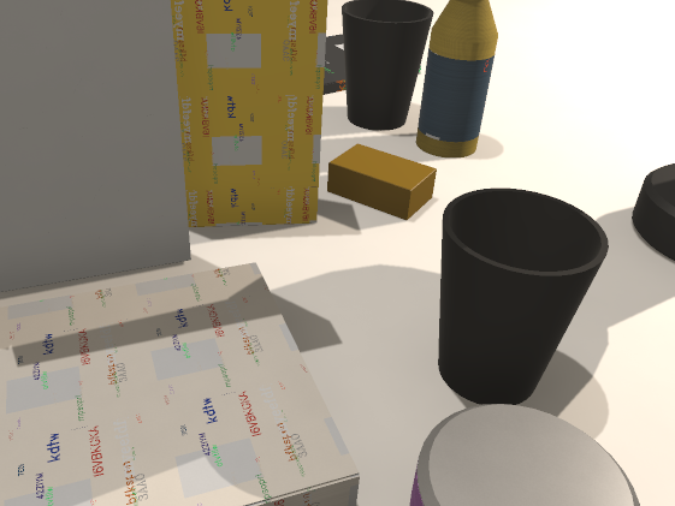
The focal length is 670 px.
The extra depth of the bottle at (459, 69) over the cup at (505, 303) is 23.1cm.
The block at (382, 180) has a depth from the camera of 47.7cm.
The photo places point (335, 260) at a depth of 43.6cm.
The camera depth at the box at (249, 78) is 40.3cm.
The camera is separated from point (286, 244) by 44.8cm.
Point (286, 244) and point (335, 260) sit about 3.6cm from each other.
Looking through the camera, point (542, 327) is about 30.2cm away.
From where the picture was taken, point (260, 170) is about 44.0cm away.
